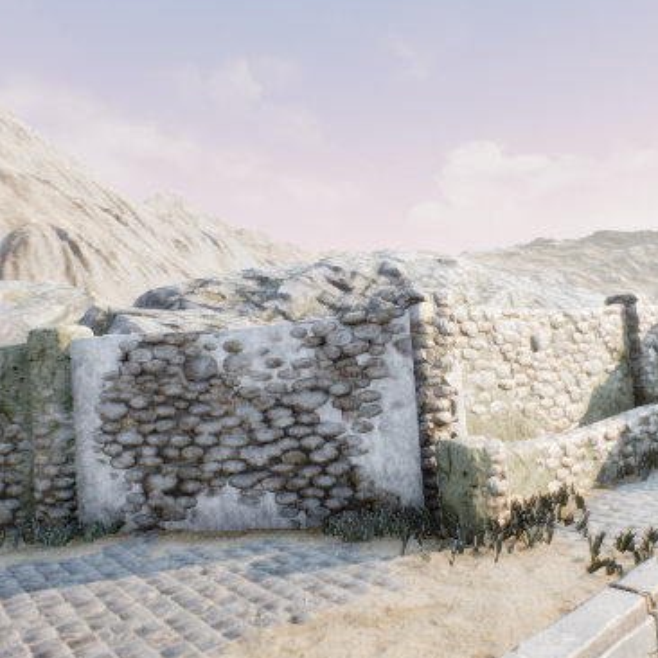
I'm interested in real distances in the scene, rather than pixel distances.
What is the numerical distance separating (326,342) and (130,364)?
321 centimetres

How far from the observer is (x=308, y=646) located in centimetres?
486

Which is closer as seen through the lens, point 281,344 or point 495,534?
point 495,534

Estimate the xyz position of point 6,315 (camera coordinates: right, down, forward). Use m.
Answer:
(-7.45, -0.31, 14.99)

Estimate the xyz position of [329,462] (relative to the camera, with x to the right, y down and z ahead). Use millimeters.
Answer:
(70, 1903, 8252)

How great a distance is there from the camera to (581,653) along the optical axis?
395cm

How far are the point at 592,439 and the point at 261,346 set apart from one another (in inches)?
210

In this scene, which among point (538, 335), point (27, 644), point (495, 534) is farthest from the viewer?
point (538, 335)

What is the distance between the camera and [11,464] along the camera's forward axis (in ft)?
33.3

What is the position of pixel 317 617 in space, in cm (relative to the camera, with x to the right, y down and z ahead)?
(-7, 265, 538)

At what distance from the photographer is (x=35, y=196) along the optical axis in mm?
53401

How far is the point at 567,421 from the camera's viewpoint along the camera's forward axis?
380 inches

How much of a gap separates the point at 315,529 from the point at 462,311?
12.3 feet

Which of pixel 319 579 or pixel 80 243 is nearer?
pixel 319 579

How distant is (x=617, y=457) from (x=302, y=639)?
6478 millimetres

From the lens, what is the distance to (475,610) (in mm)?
5038

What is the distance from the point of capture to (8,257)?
138 ft

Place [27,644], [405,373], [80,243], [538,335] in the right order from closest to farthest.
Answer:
[27,644] → [405,373] → [538,335] → [80,243]

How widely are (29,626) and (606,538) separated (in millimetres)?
6124

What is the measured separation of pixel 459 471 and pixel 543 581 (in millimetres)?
1701

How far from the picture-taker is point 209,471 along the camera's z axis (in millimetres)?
8898

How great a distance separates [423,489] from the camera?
774 centimetres
